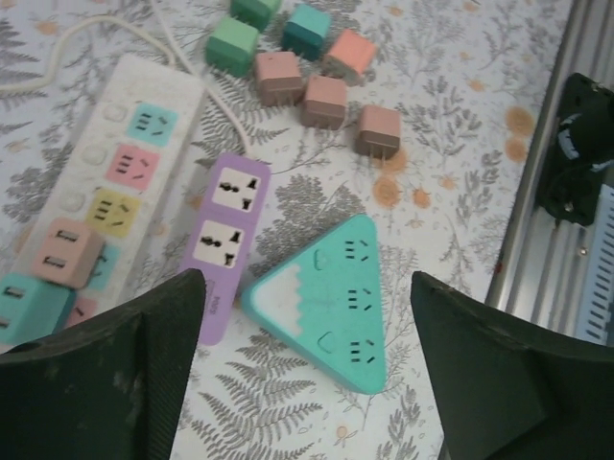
[request] Sideways bump of the white power strip with the gripper: trailing edge is right or left, camera view?
[reply] right
[request] Would a small pan to the right move the white power strip closer to the edge of the picture?
[reply] yes
[request] If pixel rows were numbered from the bottom of the photo upward, which of the white power strip or the teal plug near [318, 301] would sit on a higher-numbered row?
[reply] the white power strip
